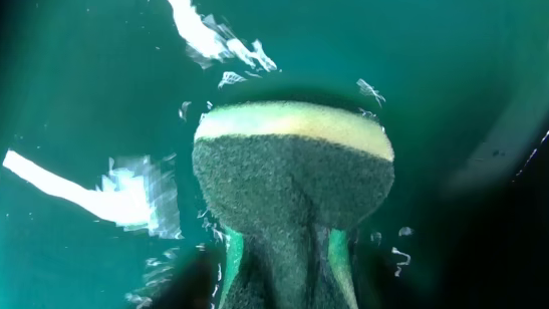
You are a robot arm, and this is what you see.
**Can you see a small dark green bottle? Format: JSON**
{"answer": false}

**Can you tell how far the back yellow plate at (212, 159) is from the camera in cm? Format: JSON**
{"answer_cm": null}

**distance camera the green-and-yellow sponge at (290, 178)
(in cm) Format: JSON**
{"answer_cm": 8.2}

